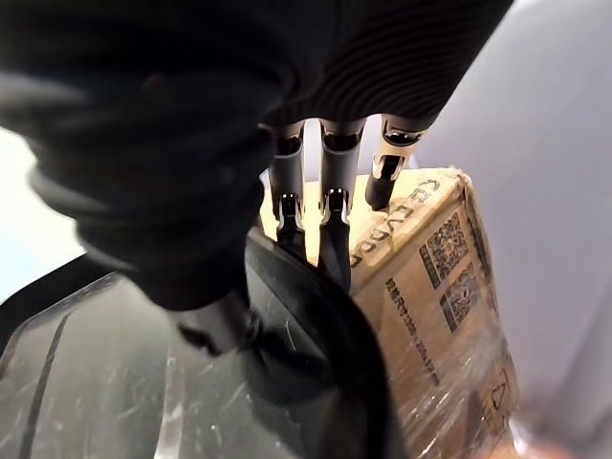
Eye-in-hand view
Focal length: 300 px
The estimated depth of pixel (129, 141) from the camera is five centimetres.
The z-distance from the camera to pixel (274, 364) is twelve centimetres.
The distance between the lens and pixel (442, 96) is nine centimetres.
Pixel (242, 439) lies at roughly thirteen centimetres from the camera.
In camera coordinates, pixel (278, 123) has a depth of nine centimetres.
